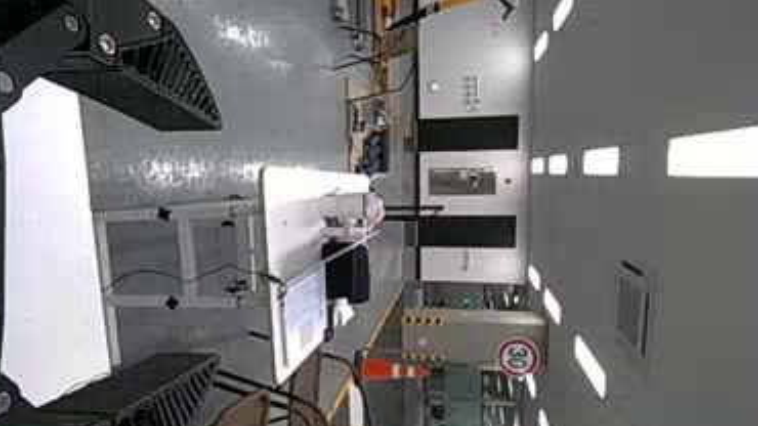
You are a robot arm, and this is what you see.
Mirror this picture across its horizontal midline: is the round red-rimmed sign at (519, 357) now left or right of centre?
Right.
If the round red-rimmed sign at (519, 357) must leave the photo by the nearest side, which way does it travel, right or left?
Right.
